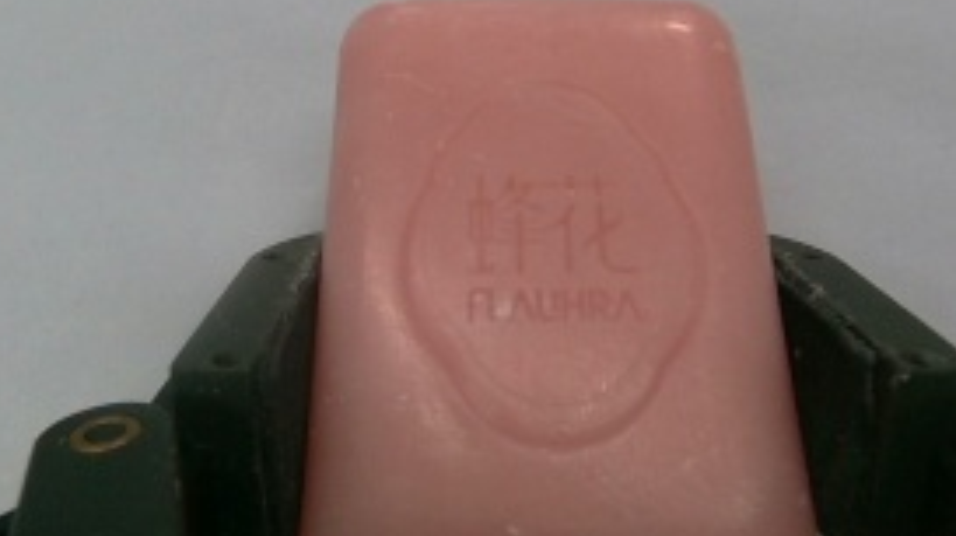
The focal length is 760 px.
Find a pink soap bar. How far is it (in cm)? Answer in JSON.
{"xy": [555, 471], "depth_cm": 7.0}
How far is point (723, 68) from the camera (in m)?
0.085
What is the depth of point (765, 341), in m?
0.076
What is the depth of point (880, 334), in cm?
6.8
